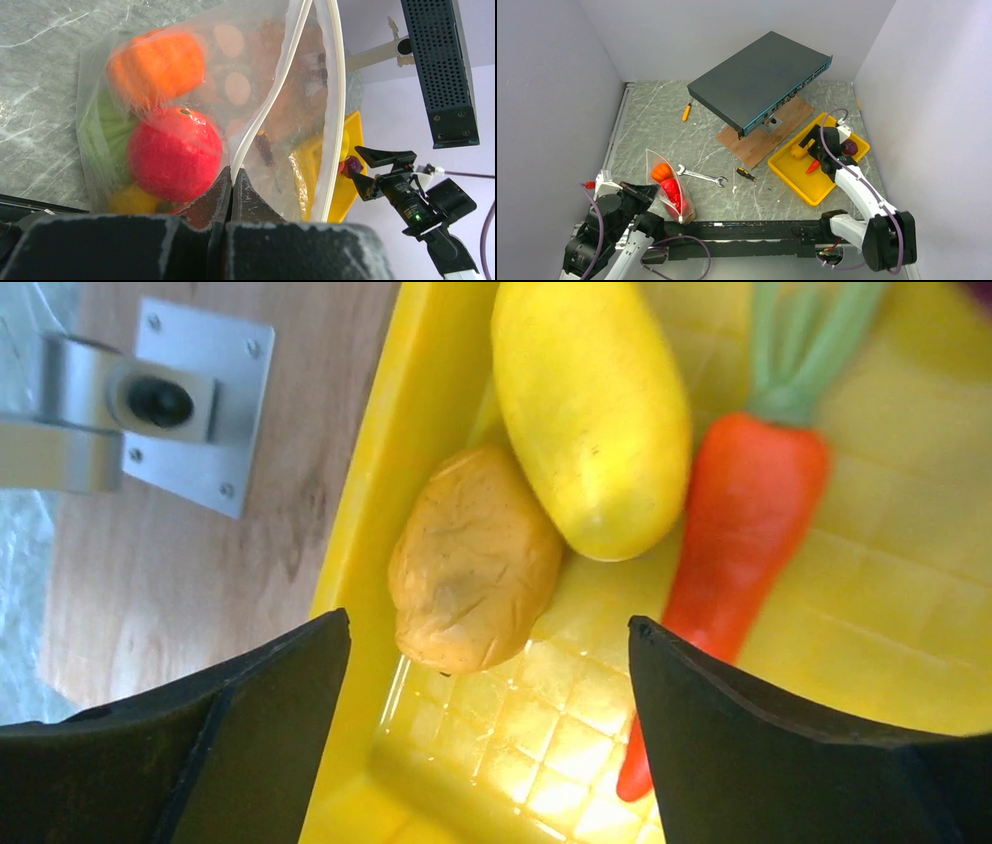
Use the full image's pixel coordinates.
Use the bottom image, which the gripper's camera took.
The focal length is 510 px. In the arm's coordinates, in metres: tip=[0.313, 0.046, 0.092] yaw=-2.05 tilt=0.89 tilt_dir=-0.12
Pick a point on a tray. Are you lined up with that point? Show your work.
Tray: pixel (411, 422)
Spot straight below the gripper: (535, 605)
Gap right in the picture: about -0.042 m
Gap up in the picture: about 0.066 m
Picture right, in the arm's axes = (cos(yaw), sin(yaw)) = (cos(-2.05), sin(-2.05)) = (-0.461, -0.887)
Picture up, in the arm's axes = (-sin(yaw), cos(yaw)) = (0.887, -0.461)
Move = gap right * picture right + gap up * picture up = -0.042 * (-0.461, -0.887) + 0.066 * (0.887, -0.461) = (0.078, 0.007) m
New position = tip + move = (0.313, 0.046) + (0.078, 0.007) = (0.391, 0.053) m
Length of the move = sqrt(0.078^2 + 0.007^2) = 0.078 m
Lined up (within 0.02 m)? 0.078 >= 0.02, so no
